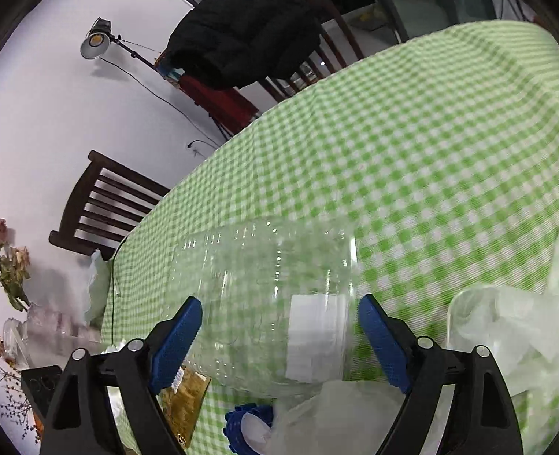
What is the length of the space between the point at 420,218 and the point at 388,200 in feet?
0.09

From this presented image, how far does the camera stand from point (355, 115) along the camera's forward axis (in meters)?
0.19

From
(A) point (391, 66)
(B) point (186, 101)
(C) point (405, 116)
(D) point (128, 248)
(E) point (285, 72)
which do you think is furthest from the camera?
(B) point (186, 101)

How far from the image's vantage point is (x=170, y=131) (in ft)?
3.75

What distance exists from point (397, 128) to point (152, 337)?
21.3 cm

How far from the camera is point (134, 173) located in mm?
731

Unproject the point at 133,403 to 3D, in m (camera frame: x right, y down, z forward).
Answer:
(-0.040, 0.046, 0.037)

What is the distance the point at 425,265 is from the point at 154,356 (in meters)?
0.14

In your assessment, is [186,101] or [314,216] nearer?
[314,216]

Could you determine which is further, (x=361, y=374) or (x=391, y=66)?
(x=391, y=66)

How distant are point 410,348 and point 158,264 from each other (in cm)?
33.9

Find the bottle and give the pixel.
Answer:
(268,305)

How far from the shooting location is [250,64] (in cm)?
49.5

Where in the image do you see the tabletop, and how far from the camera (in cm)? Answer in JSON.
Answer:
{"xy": [429, 140], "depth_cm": 13.6}

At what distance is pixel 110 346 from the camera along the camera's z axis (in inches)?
13.36

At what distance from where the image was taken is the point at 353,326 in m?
0.12

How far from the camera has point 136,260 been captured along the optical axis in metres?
0.38

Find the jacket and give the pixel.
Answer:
[243, 34]

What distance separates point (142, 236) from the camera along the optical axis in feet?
1.30

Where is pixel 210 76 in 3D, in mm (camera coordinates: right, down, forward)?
(-220, -486, 584)
